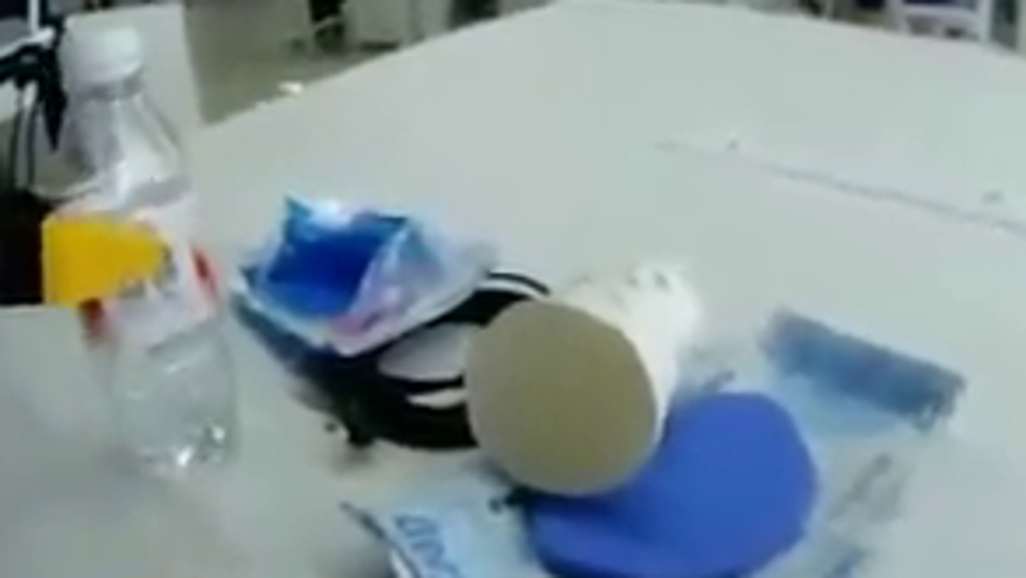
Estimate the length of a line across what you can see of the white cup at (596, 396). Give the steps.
Actual span ≈ 6.5 cm
Edges: (562, 292), (625, 481)
Apparent span = √((625 - 562)² + (481 - 292)²) = 199 px
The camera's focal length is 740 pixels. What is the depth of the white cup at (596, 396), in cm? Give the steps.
Distance = focal length × actual span / apparent span = 740 × 6.5 / 199 = 24.2 cm
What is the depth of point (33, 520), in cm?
24.2
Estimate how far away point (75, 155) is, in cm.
20.7
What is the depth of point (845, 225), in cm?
44.4
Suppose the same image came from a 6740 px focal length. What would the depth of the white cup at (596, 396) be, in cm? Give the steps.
Distance = focal length × actual span / apparent span = 6740 × 6.5 / 199 = 220.2 cm
